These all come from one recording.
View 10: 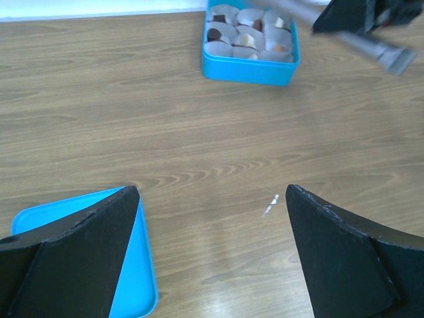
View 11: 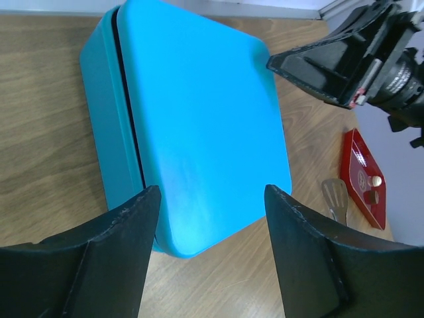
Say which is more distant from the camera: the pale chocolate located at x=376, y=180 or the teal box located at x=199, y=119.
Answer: pale chocolate
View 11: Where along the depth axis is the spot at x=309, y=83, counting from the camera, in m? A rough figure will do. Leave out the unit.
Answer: 0.27
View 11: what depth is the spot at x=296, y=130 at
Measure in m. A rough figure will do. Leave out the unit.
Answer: 0.45
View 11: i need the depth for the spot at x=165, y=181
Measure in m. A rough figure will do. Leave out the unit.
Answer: 0.17
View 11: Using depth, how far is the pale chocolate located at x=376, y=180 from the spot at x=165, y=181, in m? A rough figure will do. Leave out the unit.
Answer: 0.71
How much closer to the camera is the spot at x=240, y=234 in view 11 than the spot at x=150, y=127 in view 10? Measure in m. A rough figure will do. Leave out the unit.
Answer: 0.16
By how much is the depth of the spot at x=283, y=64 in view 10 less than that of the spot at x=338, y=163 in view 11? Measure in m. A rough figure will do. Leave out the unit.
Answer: 0.08
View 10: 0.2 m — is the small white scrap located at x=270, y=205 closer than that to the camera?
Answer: nope
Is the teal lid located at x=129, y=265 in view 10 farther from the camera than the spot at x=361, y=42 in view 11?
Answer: yep
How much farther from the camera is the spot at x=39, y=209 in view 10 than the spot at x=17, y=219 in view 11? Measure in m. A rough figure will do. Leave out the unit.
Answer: 0.22
